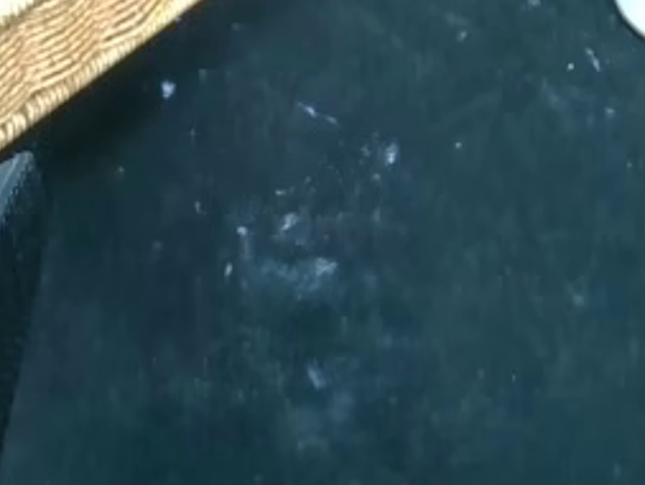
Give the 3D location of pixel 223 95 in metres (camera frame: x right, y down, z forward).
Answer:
(-0.040, -0.058, 0.322)

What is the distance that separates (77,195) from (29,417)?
81 millimetres

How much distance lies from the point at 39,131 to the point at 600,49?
0.763 ft

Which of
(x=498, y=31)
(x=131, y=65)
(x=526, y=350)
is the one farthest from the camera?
(x=498, y=31)

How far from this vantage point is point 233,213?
0.996ft

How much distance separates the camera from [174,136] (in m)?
0.313

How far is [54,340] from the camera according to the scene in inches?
10.96

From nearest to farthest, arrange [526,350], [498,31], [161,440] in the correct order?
[161,440] → [526,350] → [498,31]

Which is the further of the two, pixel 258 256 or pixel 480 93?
pixel 480 93

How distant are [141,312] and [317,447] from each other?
76 mm

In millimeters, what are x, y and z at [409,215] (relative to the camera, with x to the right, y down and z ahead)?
(32, -10, 312)

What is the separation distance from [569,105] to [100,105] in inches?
7.40

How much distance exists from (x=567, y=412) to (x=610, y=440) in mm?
17

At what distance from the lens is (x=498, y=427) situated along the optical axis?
28.6 cm

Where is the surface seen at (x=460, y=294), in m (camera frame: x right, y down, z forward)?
(0.049, 0.018, 0.302)

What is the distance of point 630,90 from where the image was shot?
344mm

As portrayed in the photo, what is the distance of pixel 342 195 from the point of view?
0.311 m

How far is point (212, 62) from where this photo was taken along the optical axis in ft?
1.073

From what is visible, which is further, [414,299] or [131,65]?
[131,65]

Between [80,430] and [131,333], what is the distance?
0.117 ft

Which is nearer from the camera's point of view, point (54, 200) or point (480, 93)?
point (54, 200)

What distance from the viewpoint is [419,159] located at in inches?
12.63

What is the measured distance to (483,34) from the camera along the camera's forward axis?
34.7 cm
